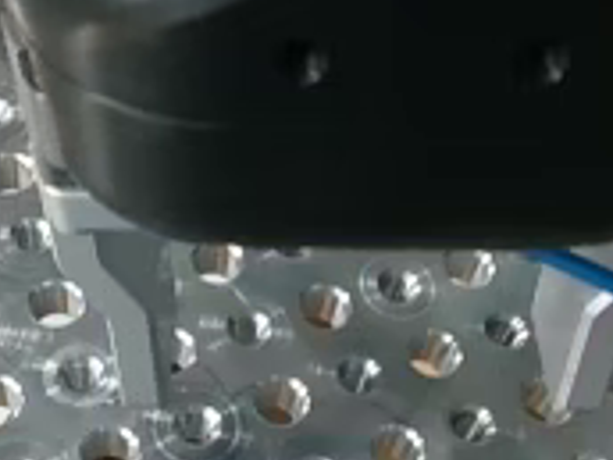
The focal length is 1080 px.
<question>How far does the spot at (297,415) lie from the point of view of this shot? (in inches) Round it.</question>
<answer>about 7 in</answer>
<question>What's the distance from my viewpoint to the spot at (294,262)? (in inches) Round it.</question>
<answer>about 7 in</answer>
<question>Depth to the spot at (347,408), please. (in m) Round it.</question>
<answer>about 0.17 m</answer>
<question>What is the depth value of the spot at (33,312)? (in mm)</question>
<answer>about 175 mm</answer>
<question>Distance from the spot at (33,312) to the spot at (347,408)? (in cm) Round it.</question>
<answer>about 5 cm</answer>
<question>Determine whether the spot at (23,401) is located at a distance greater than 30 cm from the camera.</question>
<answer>no</answer>
